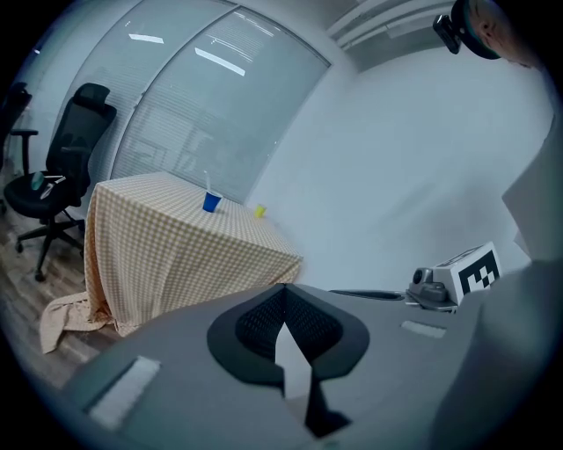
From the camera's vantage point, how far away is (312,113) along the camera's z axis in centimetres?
78.5

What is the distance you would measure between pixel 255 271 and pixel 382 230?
1.638ft

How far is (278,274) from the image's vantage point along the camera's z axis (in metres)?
0.558

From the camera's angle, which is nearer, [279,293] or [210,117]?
[279,293]

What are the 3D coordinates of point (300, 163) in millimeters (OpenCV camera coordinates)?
(116, -393, 818)

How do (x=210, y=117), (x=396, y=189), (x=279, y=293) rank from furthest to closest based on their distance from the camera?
1. (x=210, y=117)
2. (x=396, y=189)
3. (x=279, y=293)

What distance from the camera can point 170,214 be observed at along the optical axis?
307 millimetres

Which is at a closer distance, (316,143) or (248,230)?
(248,230)

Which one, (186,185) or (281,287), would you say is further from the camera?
(186,185)

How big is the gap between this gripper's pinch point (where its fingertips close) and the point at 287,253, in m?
0.431

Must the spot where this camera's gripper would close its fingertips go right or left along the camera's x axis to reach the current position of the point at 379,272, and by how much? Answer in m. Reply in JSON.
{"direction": "right", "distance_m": 0.329}

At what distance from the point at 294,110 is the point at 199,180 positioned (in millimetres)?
903

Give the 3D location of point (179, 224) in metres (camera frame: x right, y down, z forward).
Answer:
(-0.294, 0.004, 0.322)

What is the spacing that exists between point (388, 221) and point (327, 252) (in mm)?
280

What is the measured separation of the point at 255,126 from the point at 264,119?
3.30 inches

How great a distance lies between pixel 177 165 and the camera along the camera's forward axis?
2.349ft

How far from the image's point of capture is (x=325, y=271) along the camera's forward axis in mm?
550

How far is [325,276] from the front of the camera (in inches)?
21.33

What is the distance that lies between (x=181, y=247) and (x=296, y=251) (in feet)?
1.506

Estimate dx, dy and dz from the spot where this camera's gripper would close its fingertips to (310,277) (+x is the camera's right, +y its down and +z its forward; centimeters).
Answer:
(12.3, 20.5, 48.8)

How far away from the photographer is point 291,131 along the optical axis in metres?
0.901

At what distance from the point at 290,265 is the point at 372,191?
464 millimetres

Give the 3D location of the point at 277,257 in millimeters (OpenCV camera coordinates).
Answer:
(-20, 139, 518)

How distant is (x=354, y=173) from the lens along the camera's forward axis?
21.17 inches

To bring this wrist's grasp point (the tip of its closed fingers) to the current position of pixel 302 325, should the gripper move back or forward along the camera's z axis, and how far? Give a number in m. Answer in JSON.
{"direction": "back", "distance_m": 0.030}

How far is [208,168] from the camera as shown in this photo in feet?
2.652

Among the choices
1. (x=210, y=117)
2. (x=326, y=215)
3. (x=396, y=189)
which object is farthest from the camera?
(x=210, y=117)
